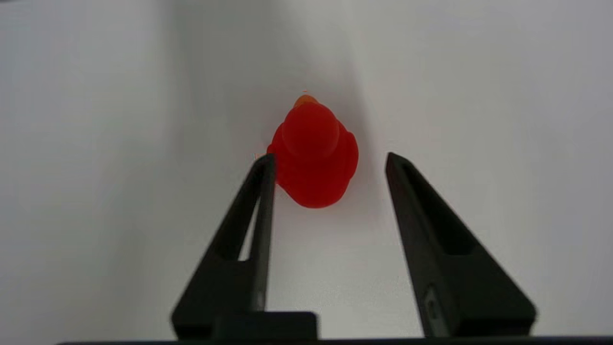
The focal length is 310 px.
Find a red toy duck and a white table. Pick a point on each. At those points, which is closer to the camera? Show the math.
Red toy duck: pixel (313, 158), depth: about 13.9 cm
White table: pixel (96, 191), depth: about 17.5 cm
Compare the depths: 13.9 < 17.5
Answer: red toy duck
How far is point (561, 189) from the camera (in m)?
0.183
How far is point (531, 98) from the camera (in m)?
0.189
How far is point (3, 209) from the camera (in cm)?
17.2
